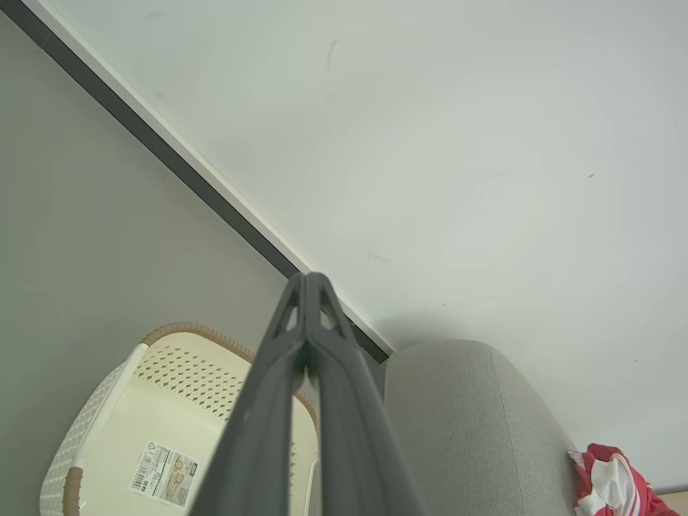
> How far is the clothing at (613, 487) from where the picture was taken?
The camera is 548 millimeters from the clothing at (613, 487).
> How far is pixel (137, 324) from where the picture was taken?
The camera is 448 millimeters from pixel (137, 324).
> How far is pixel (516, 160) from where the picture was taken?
The camera is 560 millimeters from pixel (516, 160).
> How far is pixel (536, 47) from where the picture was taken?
The camera is 457 millimeters from pixel (536, 47).
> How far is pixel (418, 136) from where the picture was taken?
The camera is 540 millimeters from pixel (418, 136).
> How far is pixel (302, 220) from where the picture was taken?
The camera is 656 millimeters from pixel (302, 220).
